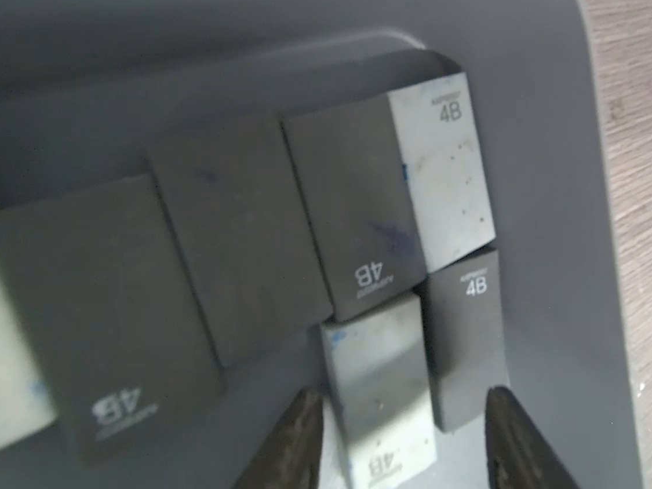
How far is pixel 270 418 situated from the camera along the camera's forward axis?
101mm

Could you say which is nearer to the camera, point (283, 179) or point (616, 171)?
point (283, 179)

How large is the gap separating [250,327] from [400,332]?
0.108 ft

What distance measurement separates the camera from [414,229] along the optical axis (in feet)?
0.29

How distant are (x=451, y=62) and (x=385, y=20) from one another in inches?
0.78

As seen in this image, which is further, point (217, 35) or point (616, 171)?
point (616, 171)

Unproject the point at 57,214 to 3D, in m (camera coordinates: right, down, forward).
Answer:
(-0.042, -0.005, 0.071)

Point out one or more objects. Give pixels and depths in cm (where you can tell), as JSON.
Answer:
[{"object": "box wall", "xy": [552, 99]}, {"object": "pale grey eraser", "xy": [381, 401], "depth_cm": 9.2}]

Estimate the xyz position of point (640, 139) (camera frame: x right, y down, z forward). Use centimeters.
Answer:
(12.6, -3.9, 13.3)

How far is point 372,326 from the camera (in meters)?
0.09

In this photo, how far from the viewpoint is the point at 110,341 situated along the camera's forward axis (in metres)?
0.08

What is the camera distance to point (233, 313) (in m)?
0.08

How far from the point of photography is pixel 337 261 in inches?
3.27

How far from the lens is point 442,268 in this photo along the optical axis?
9.2 centimetres

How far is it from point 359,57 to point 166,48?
3.9 cm

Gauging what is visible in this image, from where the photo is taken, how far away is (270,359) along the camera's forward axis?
0.323ft

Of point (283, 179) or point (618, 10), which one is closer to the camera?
point (283, 179)
